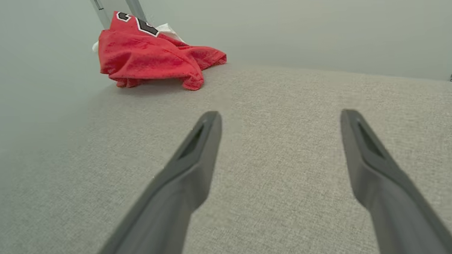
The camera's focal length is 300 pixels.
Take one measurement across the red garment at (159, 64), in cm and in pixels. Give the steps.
Physical span ≈ 18.8 cm
Endpoints: (98, 40), (203, 82)
Span in the image = sqrt((203 - 98)^2 + (82 - 40)^2) = 113 px
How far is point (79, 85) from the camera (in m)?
0.907
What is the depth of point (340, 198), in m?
0.242
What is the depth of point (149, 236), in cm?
6.4
